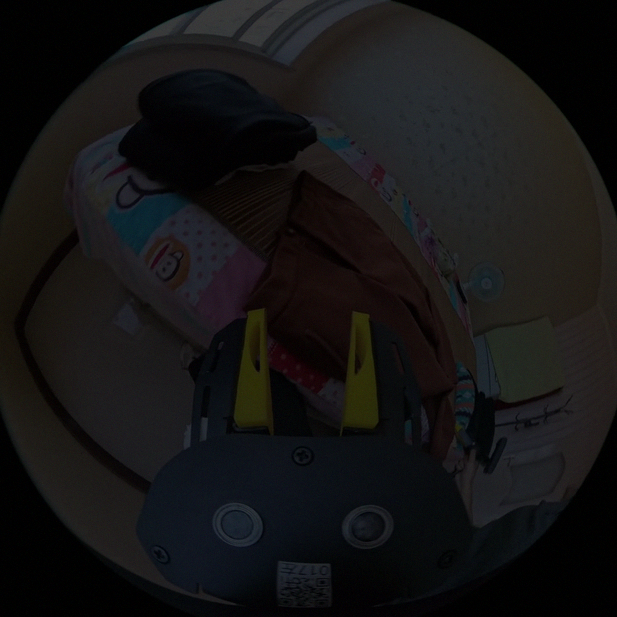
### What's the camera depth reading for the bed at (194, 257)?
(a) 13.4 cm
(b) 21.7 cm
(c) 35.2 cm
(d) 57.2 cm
b

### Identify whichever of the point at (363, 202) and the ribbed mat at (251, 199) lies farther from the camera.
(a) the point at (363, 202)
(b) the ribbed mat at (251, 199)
a

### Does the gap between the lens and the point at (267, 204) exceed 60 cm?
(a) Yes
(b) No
b

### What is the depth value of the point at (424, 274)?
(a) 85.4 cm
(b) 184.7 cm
a

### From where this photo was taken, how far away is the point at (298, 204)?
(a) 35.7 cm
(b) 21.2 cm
a

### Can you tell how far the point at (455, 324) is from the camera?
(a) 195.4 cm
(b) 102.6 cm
b

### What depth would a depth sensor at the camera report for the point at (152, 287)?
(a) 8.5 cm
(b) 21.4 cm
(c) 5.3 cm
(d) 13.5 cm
b

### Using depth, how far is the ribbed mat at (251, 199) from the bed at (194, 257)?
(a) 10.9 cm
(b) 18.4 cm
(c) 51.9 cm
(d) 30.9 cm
b

